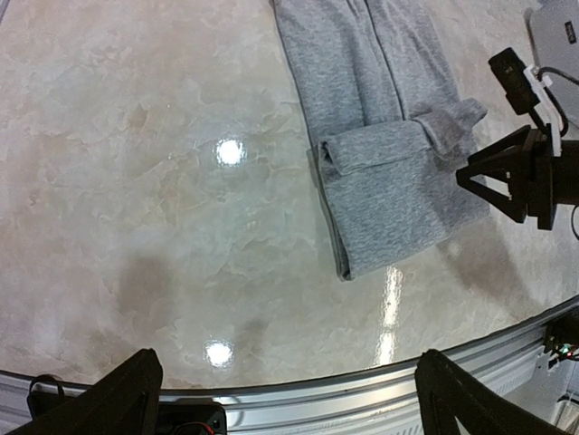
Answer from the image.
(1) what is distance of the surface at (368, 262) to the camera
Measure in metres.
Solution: About 0.261 metres.
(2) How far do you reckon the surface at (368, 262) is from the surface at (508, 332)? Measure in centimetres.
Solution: About 33.7 centimetres.
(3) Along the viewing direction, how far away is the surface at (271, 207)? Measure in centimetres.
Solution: About 26.1 centimetres.
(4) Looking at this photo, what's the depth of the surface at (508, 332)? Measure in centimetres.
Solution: About 37.7 centimetres.
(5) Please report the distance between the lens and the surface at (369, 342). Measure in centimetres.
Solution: About 29.3 centimetres.
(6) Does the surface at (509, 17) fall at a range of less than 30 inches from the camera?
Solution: Yep.
